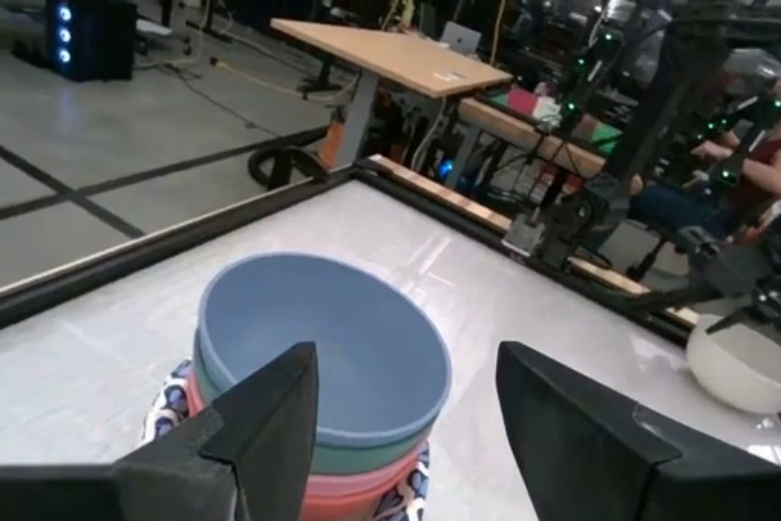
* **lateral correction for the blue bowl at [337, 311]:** Left 2.5 centimetres
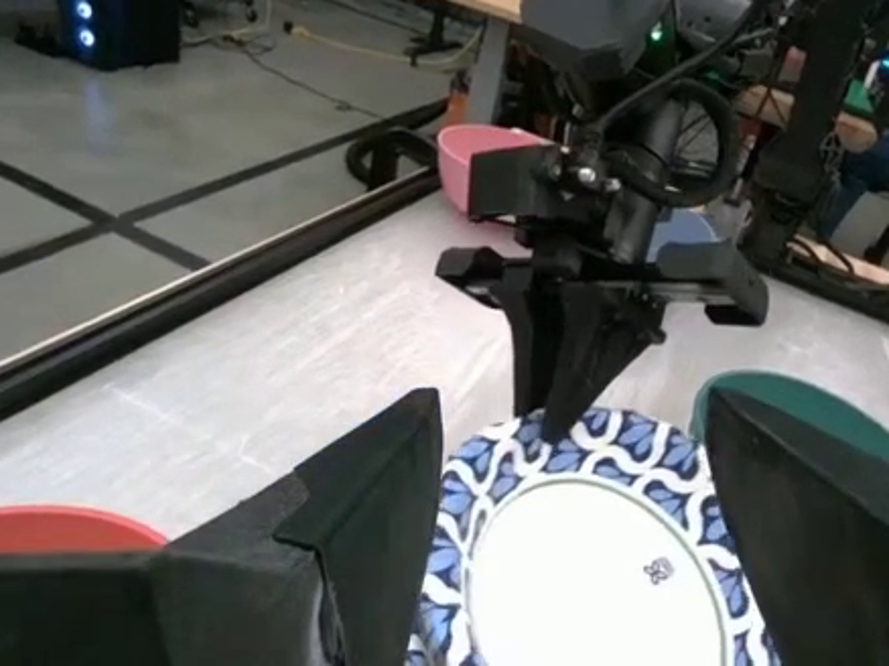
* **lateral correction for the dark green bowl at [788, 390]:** Right 18.6 centimetres
